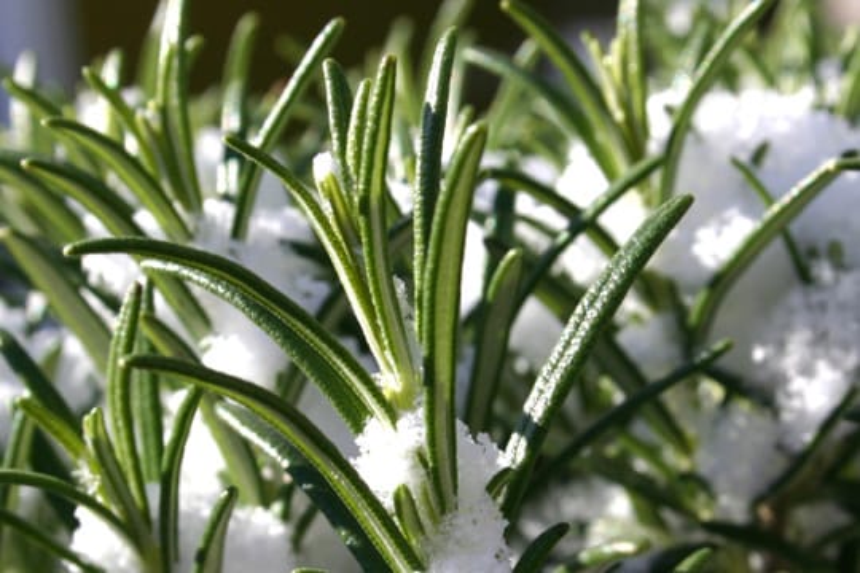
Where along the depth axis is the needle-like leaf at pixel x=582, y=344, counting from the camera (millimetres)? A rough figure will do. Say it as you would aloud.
one hundred twenty-seven millimetres
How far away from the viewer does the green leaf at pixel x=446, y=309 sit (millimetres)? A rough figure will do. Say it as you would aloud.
one hundred twenty-four millimetres
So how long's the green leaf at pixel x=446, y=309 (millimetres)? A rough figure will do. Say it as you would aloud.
twenty-five millimetres
